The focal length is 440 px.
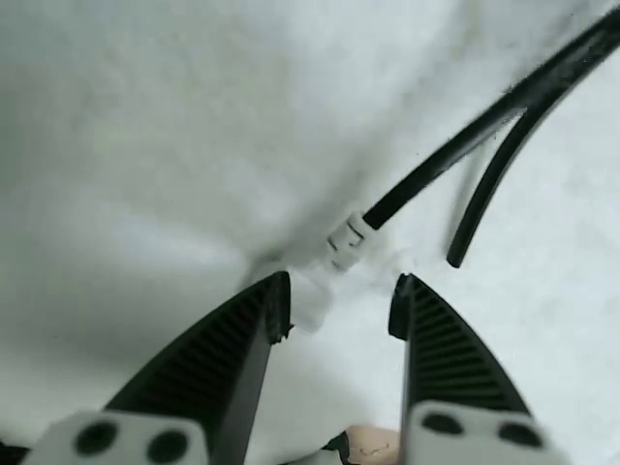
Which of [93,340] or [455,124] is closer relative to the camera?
[455,124]

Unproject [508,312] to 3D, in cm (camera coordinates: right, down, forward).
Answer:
(6.1, 2.6, 14.2)

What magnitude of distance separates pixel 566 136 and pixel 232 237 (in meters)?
0.091

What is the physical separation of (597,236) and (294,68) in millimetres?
98

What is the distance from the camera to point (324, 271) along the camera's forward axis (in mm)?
131

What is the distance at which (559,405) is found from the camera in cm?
16.8

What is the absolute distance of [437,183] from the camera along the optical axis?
0.382ft

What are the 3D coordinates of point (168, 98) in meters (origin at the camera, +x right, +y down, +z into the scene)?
(-0.035, -0.032, 0.103)

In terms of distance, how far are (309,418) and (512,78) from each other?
0.448 ft

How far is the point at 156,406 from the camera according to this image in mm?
83

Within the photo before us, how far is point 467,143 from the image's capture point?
98 millimetres

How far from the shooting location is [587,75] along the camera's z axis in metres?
0.102

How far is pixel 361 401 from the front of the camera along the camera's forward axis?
165 millimetres

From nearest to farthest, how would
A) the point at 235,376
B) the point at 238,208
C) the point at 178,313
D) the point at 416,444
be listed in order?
1. the point at 416,444
2. the point at 235,376
3. the point at 238,208
4. the point at 178,313

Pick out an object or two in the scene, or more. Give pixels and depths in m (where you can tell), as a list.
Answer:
- white two-prong plug [312, 290]: 0.135 m
- black cable [485, 116]

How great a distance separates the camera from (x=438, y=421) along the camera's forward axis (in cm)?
7.6

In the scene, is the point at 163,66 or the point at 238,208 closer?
the point at 163,66
